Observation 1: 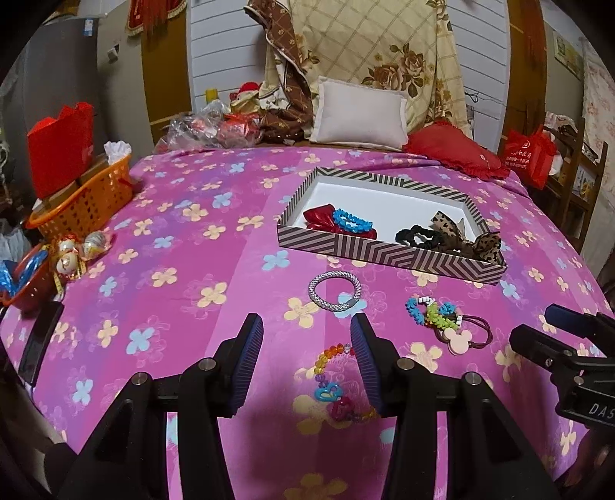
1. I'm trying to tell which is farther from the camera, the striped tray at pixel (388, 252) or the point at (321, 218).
The point at (321, 218) is further away.
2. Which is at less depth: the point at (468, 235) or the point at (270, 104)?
Looks like the point at (468, 235).
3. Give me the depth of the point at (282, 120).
83.1 cm from the camera.
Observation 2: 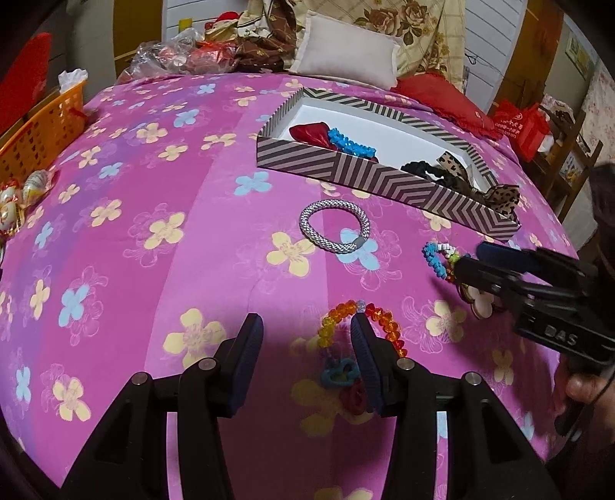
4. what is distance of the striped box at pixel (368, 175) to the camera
I'd say 21.1 cm.
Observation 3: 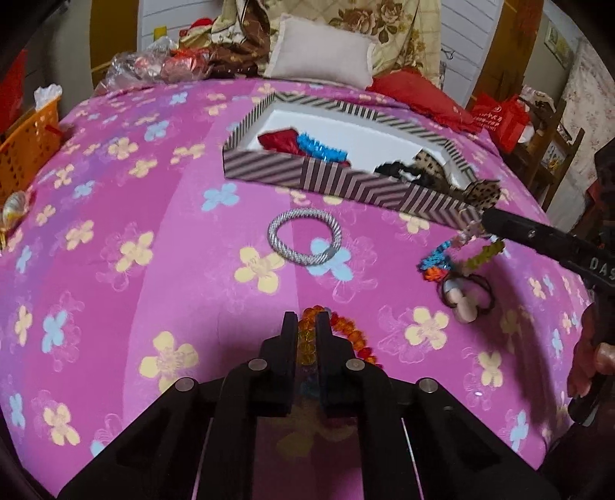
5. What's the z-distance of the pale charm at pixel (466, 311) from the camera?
Close to 16.4 cm.
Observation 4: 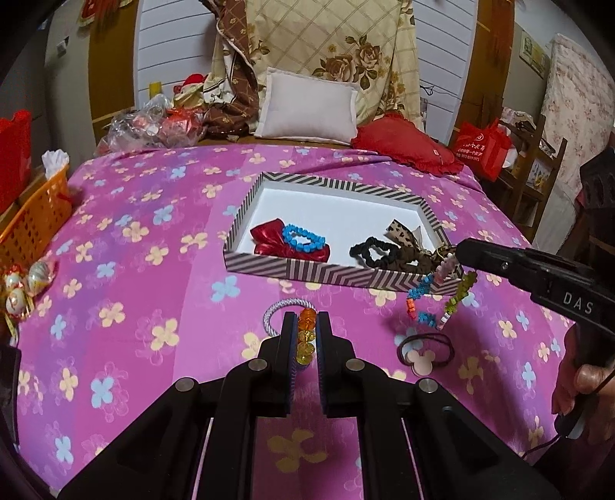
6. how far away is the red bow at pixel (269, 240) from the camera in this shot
30.4 cm from the camera.
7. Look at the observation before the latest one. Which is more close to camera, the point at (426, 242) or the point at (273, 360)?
The point at (273, 360), it seems.
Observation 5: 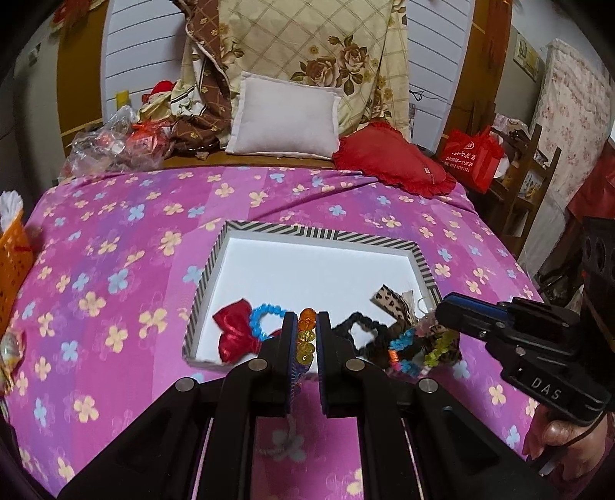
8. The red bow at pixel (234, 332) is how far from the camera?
Close to 23.9 cm.
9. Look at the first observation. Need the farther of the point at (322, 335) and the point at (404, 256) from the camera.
The point at (404, 256), by depth.
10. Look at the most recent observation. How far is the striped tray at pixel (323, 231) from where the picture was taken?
Somewhere near 37.3 cm.
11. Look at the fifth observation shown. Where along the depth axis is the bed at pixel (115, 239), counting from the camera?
It's roughly 33.3 cm from the lens.
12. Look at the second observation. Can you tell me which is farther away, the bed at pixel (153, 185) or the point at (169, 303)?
The bed at pixel (153, 185) is more distant.
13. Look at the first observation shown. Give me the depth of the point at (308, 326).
About 23.2 cm.
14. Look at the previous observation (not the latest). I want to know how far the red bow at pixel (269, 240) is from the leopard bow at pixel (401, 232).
Straight line: 20.4 cm.
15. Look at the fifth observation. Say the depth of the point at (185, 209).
The point at (185, 209) sits about 42.0 cm away.
